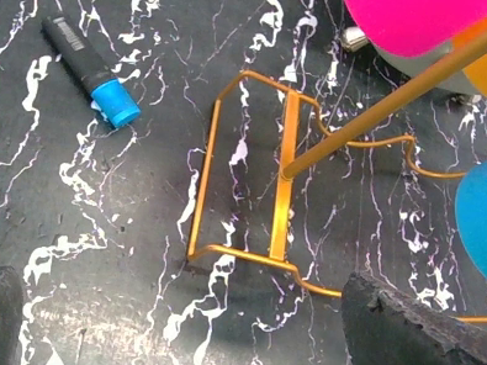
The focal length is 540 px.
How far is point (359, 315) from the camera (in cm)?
13.4
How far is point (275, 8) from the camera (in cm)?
53.2
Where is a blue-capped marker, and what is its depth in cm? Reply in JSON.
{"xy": [84, 61], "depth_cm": 41.8}
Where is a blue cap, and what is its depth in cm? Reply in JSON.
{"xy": [116, 104], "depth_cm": 41.6}
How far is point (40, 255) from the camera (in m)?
0.375
